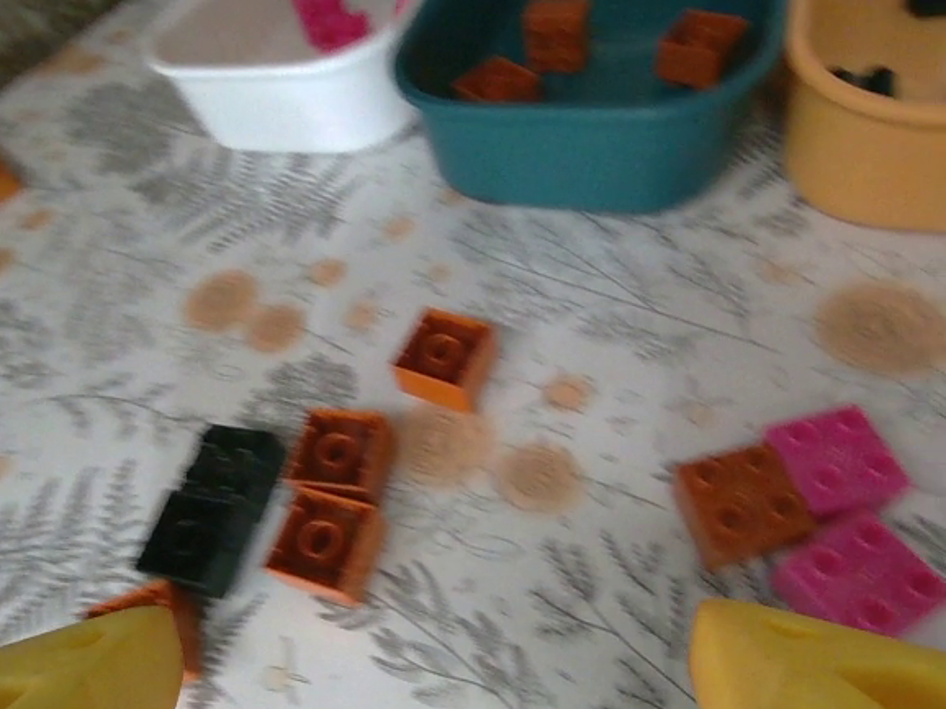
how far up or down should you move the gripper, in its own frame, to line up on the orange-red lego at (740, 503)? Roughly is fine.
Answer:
The TCP, moving up or down in gripper coordinates to center on the orange-red lego at (740, 503), needs to go 43 mm down.
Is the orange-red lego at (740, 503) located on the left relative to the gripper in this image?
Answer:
No
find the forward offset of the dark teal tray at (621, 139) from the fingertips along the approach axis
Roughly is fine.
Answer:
Something like 200 mm.
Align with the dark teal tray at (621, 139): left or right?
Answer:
Right, I think.
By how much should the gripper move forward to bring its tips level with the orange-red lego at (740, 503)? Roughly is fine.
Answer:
Approx. 94 mm.
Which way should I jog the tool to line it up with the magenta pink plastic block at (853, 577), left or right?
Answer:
My answer: right.
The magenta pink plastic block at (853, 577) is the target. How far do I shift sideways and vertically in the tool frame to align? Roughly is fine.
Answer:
Move the gripper 120 mm to the right and 51 mm down.
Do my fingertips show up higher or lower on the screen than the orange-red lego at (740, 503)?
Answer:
The fingertips are lower in the 2D image.
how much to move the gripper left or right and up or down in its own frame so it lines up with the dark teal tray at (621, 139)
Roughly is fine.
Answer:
The in-plane displacement from the gripper axis to the dark teal tray at (621, 139) amounts to 77 mm to the right and 56 mm up.
